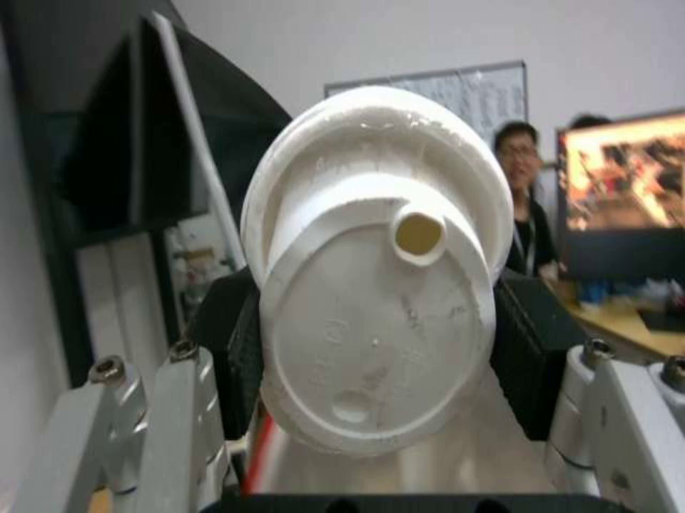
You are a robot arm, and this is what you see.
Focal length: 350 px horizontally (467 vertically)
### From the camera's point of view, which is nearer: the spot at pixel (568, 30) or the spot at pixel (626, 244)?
Closer: the spot at pixel (626, 244)

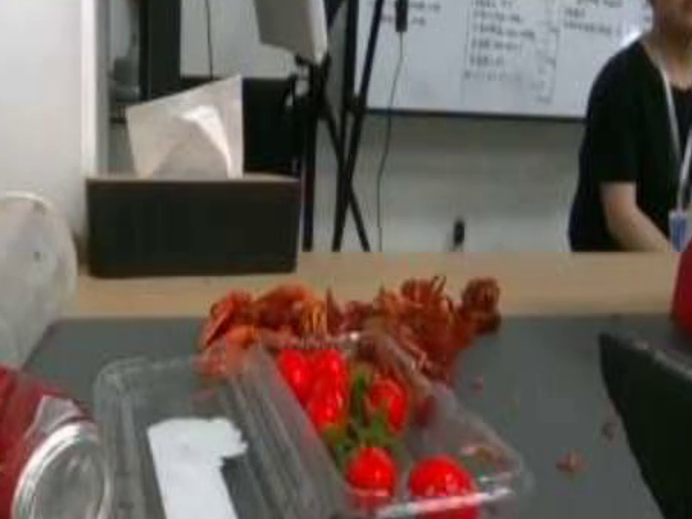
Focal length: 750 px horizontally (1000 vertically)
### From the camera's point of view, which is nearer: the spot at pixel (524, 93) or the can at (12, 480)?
Closer: the can at (12, 480)

